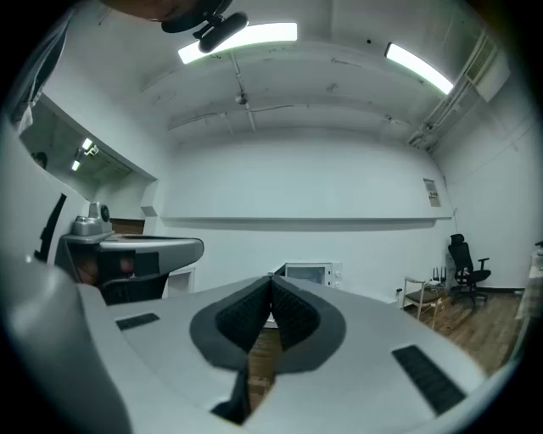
Input: Do you have the microwave in sight? True or false?
Output: True.
